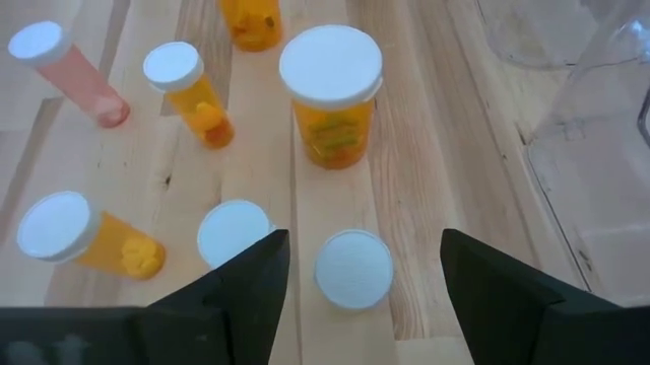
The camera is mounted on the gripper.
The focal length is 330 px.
Q: How much distance separates the camera from the white cap seen at [352, 275]? Tell me briefly.
A: 11cm.
